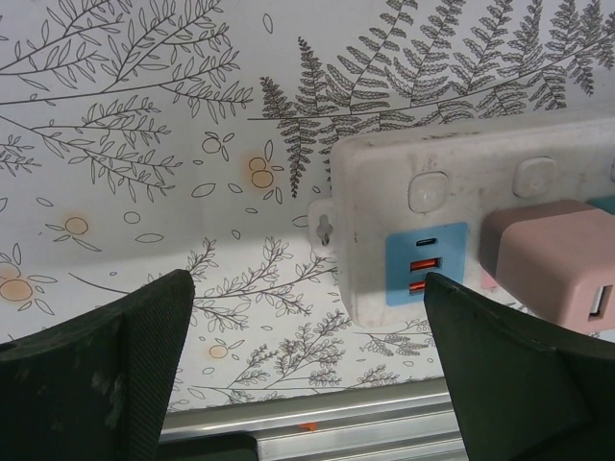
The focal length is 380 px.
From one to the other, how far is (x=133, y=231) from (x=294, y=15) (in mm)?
107

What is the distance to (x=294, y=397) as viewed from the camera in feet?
0.71

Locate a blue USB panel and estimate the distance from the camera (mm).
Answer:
(426, 261), 150 mm

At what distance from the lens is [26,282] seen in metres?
0.16

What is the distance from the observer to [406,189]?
13.6 cm

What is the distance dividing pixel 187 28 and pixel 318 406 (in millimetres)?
203

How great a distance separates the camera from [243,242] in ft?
0.55

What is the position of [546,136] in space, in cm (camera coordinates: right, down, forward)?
(8.8, -3.4, 13.6)

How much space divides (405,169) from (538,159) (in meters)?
0.05

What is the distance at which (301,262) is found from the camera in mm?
177

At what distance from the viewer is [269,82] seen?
0.466 ft

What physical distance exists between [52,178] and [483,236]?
17.0 centimetres

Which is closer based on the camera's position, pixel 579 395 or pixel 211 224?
pixel 579 395

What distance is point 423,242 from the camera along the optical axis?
14.6 centimetres

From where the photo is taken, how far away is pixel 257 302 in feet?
0.60

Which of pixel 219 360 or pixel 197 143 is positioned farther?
pixel 219 360

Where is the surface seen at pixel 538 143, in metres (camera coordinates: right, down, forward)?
(0.086, -0.032, 0.137)

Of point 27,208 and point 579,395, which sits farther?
point 27,208
